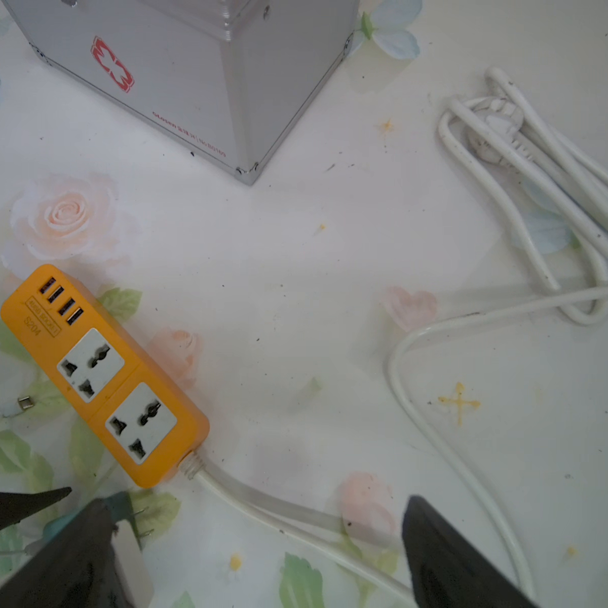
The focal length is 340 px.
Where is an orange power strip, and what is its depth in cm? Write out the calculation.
Location: (148, 423)
Edges: (20, 286), (180, 460)
Size in the image = √((180 - 20)² + (460 - 286)²) = 236 px
Actual size ≈ 15.9 cm
Distance from the camera = focal length × actual size / size in the image = 340 × 15.9 / 236 = 22.9 cm
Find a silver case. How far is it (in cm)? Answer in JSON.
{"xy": [229, 64], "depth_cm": 18.9}
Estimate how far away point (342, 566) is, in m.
0.21
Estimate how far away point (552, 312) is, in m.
0.24
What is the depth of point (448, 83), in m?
0.29
